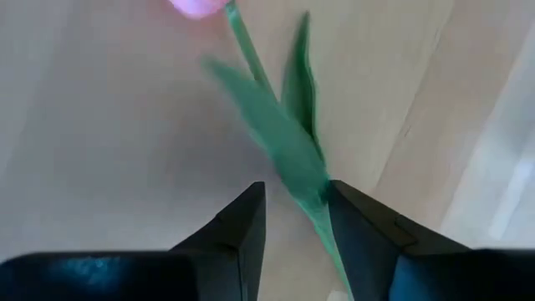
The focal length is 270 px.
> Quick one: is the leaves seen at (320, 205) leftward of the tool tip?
No
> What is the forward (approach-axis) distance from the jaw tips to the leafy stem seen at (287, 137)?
13 millimetres
